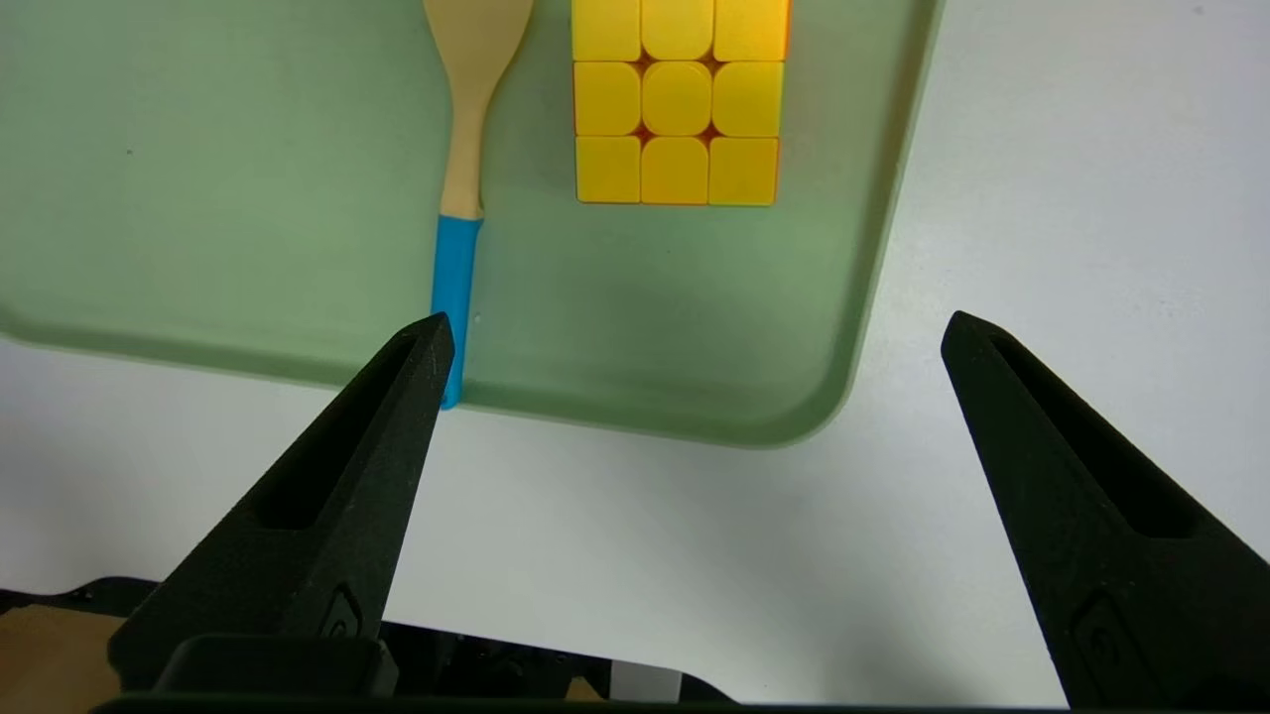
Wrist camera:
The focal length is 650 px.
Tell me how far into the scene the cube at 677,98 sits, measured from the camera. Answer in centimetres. 16.9 centimetres
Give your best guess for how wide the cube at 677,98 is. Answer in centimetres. 1.8 centimetres
